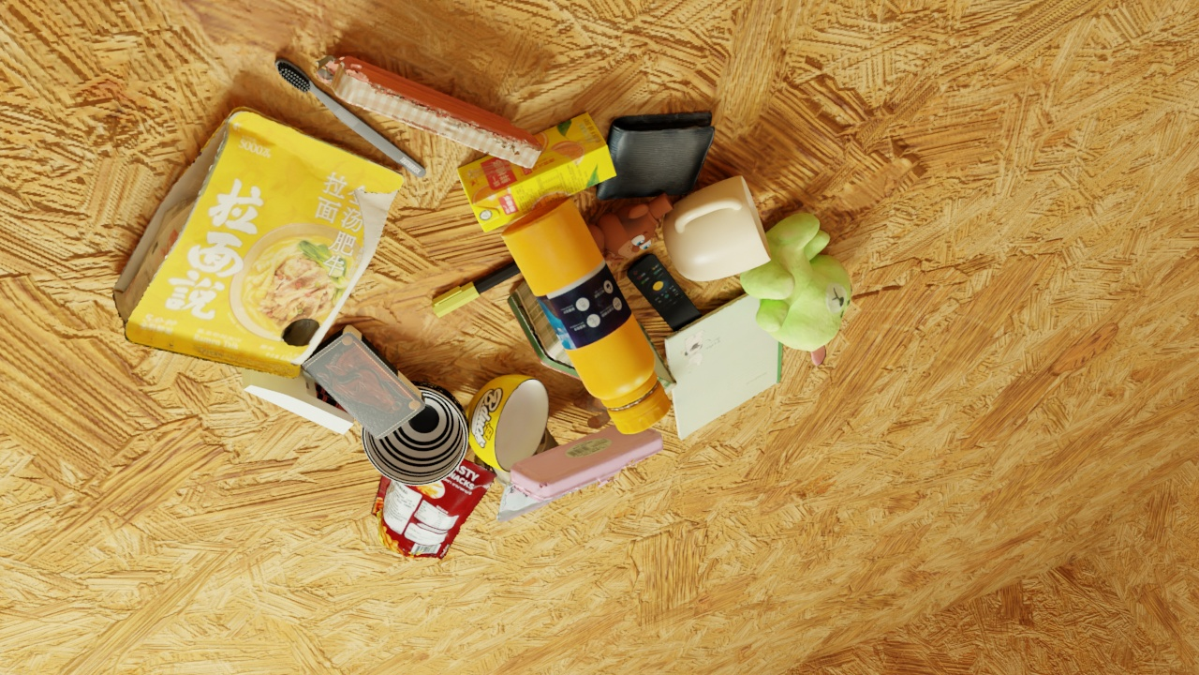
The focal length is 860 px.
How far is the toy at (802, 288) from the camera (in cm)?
104.0
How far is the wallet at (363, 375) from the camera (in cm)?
92.0
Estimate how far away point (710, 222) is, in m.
0.855
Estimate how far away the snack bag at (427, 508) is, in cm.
110.3
